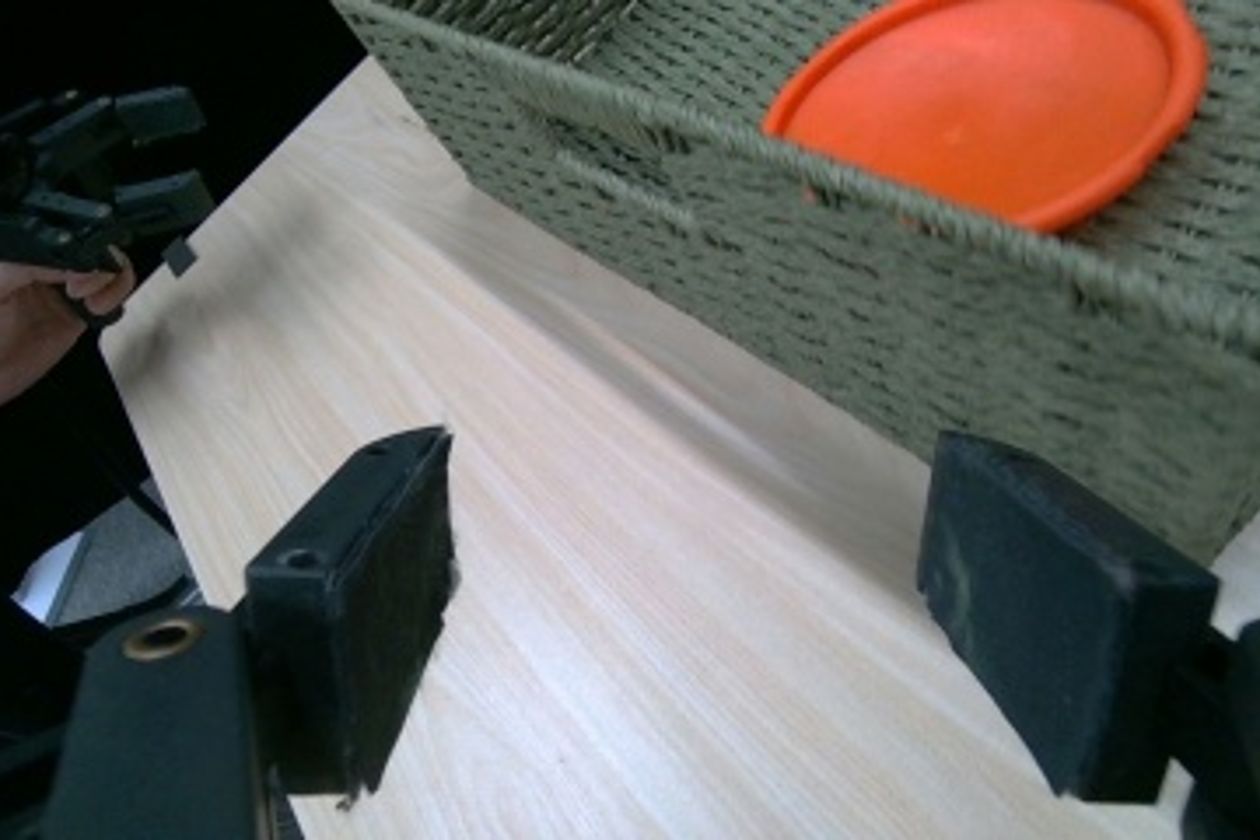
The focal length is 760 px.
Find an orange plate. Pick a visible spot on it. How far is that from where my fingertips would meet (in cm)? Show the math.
Where the fingertips would meet: pixel (671, 464), depth ≈ 11.2 cm
Orange plate: pixel (992, 96), depth ≈ 28.2 cm
Forward = object depth - fingertip depth = 28.2 - 11.2 = 17.0 cm
Right of the fingertips ≈ 13.3 cm
Down from the fingertips ≈ -12.7 cm
Straight-line distance = √(forward² + right² + down²) = √(17.0² + 13.3² + (-12.7)²) = 25.0 cm
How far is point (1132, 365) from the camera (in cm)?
13.7
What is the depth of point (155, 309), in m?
0.55
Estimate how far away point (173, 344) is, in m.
0.52
